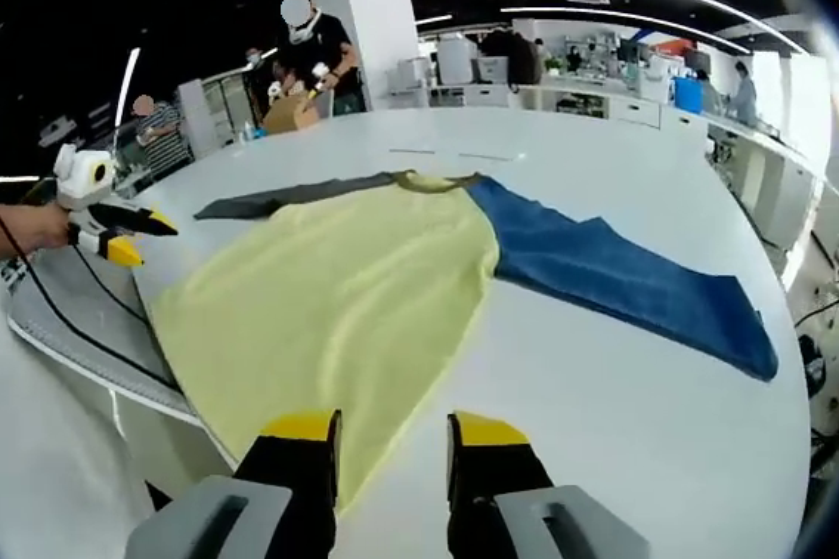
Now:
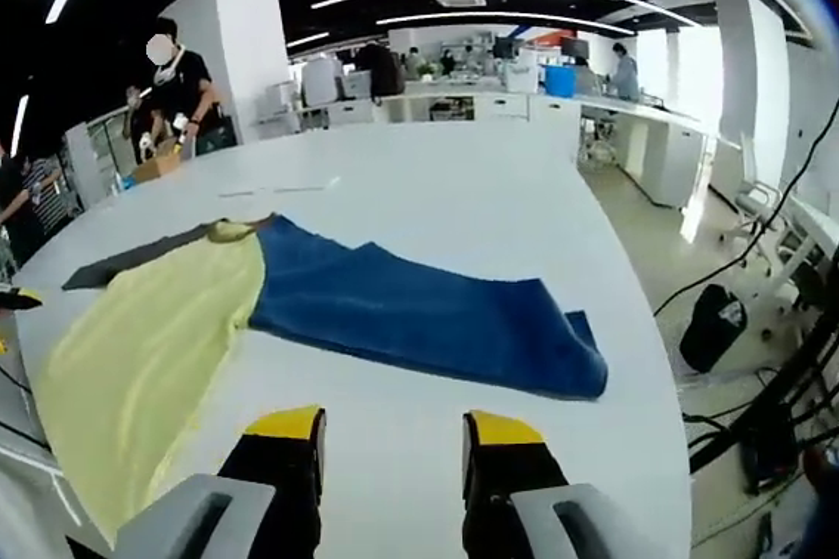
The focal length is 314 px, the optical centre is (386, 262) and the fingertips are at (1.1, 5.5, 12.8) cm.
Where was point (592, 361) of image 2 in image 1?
[771, 349]
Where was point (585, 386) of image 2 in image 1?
[768, 368]
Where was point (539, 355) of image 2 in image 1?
[739, 339]
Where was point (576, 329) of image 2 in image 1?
[760, 323]
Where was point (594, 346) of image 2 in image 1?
[768, 340]
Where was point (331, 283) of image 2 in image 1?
[571, 248]
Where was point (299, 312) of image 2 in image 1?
[554, 270]
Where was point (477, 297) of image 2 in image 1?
[691, 284]
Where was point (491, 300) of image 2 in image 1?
[701, 288]
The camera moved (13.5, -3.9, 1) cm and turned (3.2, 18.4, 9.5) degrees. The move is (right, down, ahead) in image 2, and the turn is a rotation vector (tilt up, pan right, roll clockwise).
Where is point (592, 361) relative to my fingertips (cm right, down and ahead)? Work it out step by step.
Same point in image 1: (771, 349)
Lens distortion: too large to triangulate
Estimated depth ≈ 16.9 cm
Right of the camera ≈ 13.7 cm
Down from the camera ≈ 6.6 cm
From the fingertips = (right, down, depth) - fingertips = (13.7, 6.6, 16.9) - (1.1, 5.5, 12.8) = (12.6, 1.1, 4.1) cm
Would the fingertips close on that exact spot? no
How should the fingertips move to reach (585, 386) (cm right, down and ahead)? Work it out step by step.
Same point in image 1: (768, 368)
Lens distortion: too large to triangulate
Estimated depth ≈ 16.4 cm
Right of the camera ≈ 13.1 cm
Down from the camera ≈ 8.1 cm
From the fingertips = (right, down, depth) - fingertips = (13.1, 8.1, 16.4) - (1.1, 5.5, 12.8) = (12.0, 2.6, 3.6) cm
Would the fingertips close on that exact spot? no
